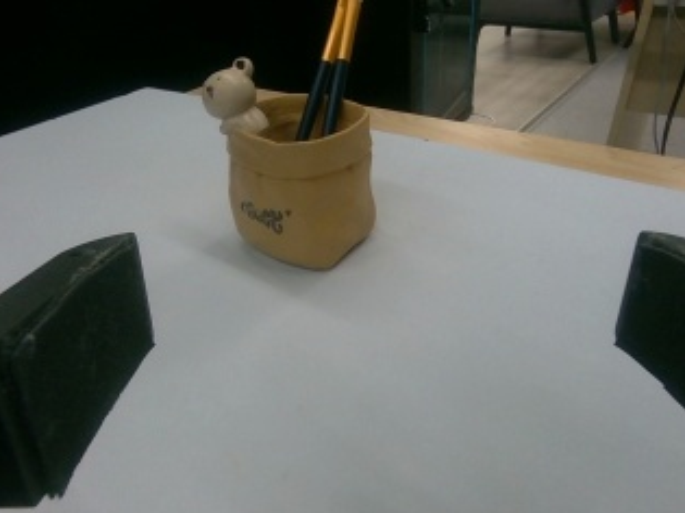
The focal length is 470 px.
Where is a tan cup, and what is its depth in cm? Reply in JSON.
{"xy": [301, 190], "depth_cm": 23.5}
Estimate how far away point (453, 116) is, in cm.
200.1
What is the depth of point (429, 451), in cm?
17.3
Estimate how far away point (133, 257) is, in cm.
8.2
